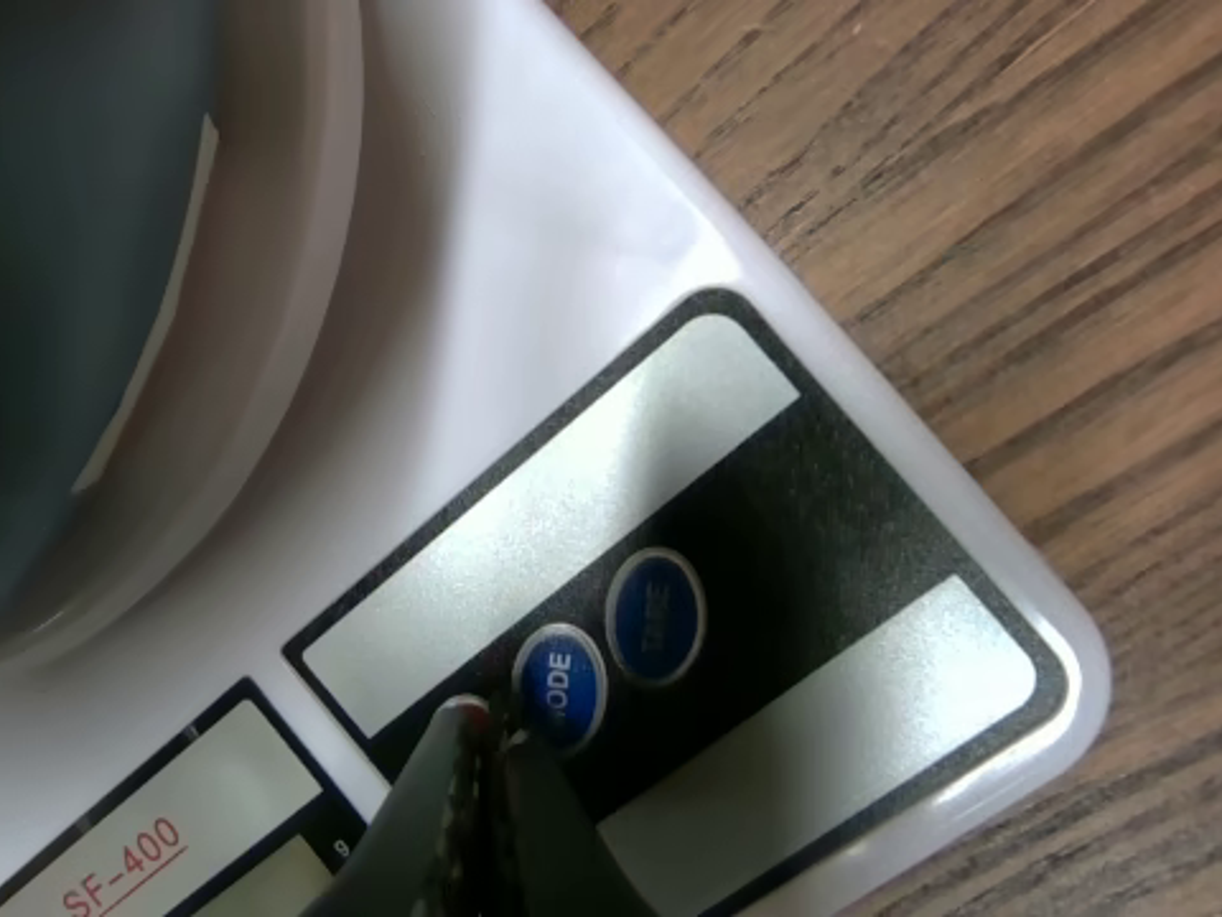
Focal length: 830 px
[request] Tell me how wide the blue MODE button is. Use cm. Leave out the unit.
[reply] 1.0
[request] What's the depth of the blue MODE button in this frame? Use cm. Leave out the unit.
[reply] 9.5
